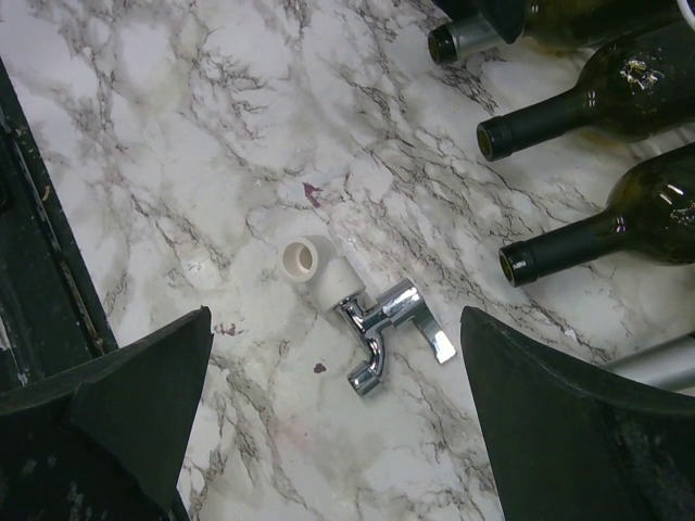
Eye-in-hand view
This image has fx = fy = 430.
Query: What distance lies between the dark green wine bottle at pixel (560, 24) and the tips of the gripper?
Result: ~31.1 cm
Query: Please tell me the depth of the glossy green wine bottle at pixel (647, 217) as seen from the camera.
Result: ~26.2 cm
Query: Do you need to move left to be aligned with the glossy green wine bottle at pixel (647, 217)?
Result: nope
